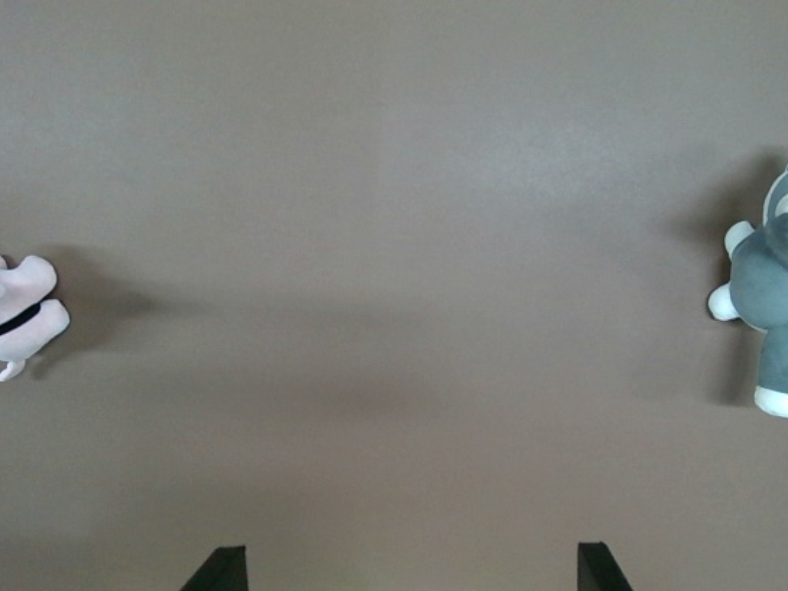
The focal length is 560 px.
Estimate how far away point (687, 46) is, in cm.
58.5
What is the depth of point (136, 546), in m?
0.721
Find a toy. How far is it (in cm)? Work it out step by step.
Pixel: (23, 321)
Edge pixels: (26, 257), (26, 359)
Span in pixels = 359 - 257 = 102 px
Physical span: about 11.2 cm
Distance from the camera = focal length * physical span / span in pixels = 560 * 11.2 / 102 = 61.5 cm
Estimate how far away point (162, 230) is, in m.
0.630
